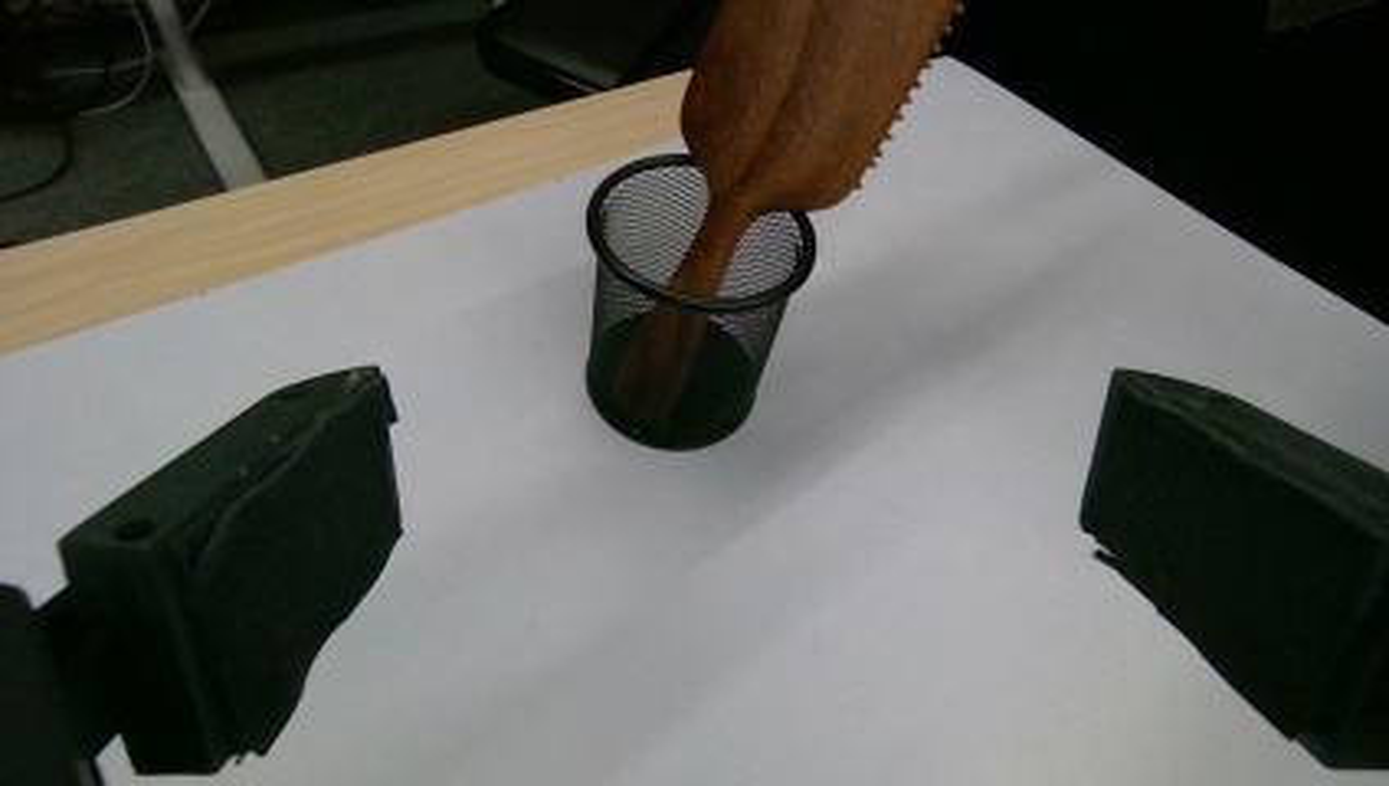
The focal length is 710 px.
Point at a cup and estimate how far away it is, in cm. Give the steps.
Position in the image: (676, 345)
Edges: (597, 271), (772, 345)
Span in pixels = sqrt((772 - 597)^2 + (345 - 271)^2) = 190 px
Real span: about 7.7 cm
Depth = focal length * real span / span in pixels = 710 * 7.7 / 190 = 28.8 cm
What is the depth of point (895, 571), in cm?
30.8
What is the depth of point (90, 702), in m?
0.06
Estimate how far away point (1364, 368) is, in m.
0.44
